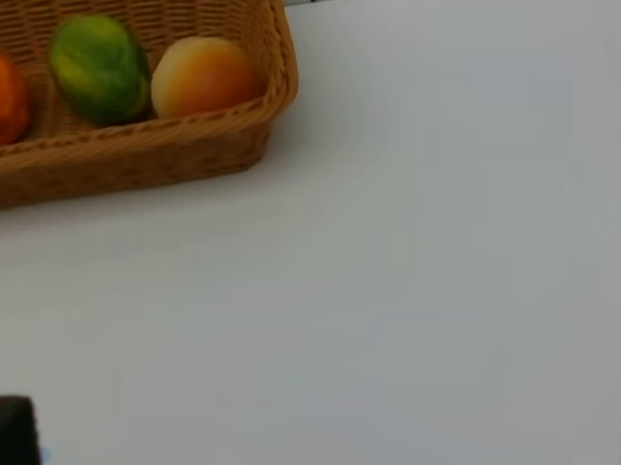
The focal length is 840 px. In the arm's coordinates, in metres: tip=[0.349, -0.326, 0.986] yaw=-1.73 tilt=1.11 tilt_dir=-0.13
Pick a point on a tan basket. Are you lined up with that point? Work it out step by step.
Tan basket: pixel (66, 160)
Spot straight below the gripper: below the picture
Error right in the picture ~ -0.158 m
Error up in the picture ~ 0.294 m
Picture right, in the arm's axes = (cos(yaw), sin(yaw)) = (cos(-1.73), sin(-1.73)) = (-0.159, -0.987)
Picture up, in the arm's axes = (-sin(yaw), cos(yaw)) = (0.987, -0.159)
Move = error right * picture right + error up * picture up = -0.158 * (-0.159, -0.987) + 0.294 * (0.987, -0.159) = (0.315, 0.109) m
Target = tip + move = (0.349, -0.326) + (0.315, 0.109) = (0.664, -0.217) m
Length of the move = sqrt(0.315**2 + 0.109**2) = 0.333 m
Lined up (within 0.02 m)? 0.333 >= 0.02, so no
